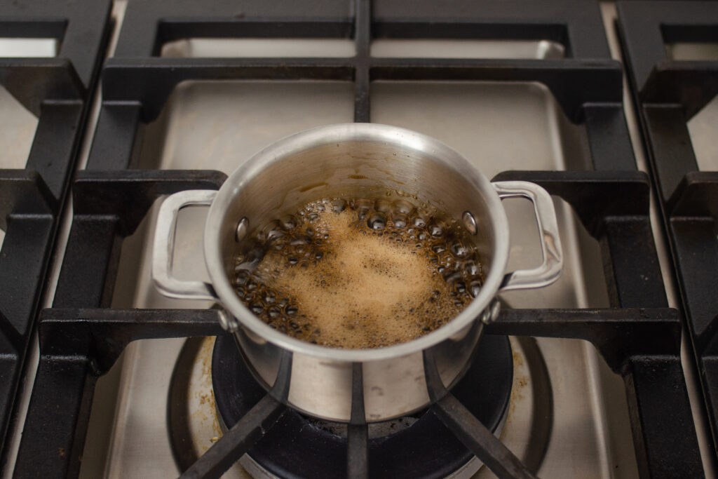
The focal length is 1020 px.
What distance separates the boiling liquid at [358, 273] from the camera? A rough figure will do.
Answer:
59 centimeters
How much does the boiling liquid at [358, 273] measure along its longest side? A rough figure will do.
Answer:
14 centimeters
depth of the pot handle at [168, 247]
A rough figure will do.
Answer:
53 centimeters
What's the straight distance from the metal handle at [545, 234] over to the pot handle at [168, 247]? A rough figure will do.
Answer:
20 centimeters
